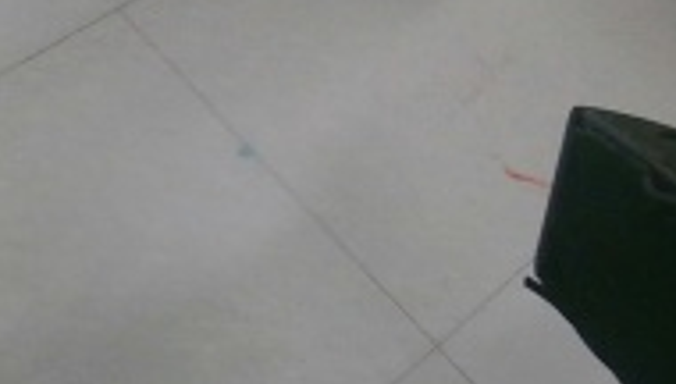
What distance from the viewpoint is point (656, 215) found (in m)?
0.082

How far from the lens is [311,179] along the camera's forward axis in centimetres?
15.0

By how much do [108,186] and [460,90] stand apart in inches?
3.00

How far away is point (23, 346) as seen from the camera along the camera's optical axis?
4.71 inches

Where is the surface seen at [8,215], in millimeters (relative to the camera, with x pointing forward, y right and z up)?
(130, -59, -4)

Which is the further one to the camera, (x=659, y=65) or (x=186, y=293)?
(x=659, y=65)

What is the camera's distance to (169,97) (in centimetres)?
15.1

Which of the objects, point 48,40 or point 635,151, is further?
point 48,40

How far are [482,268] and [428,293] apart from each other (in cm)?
1.2

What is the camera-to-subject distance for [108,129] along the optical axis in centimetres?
14.4

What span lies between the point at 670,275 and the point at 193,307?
76mm

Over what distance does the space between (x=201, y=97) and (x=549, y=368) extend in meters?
0.081

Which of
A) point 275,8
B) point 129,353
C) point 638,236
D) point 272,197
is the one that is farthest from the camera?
point 275,8

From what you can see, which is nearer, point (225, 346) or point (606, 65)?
point (225, 346)

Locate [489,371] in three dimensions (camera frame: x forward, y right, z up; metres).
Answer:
(0.140, 0.025, -0.031)

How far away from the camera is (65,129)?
0.464 ft

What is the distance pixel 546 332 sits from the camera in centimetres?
14.6

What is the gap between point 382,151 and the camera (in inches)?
6.18

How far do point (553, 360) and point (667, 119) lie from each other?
0.064 metres

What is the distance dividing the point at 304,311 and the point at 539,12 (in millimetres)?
92

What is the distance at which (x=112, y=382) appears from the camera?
0.397ft

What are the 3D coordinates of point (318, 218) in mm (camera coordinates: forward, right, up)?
(146, -4, -5)

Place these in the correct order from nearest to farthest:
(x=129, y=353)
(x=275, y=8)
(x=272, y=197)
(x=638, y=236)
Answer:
(x=638, y=236) < (x=129, y=353) < (x=272, y=197) < (x=275, y=8)
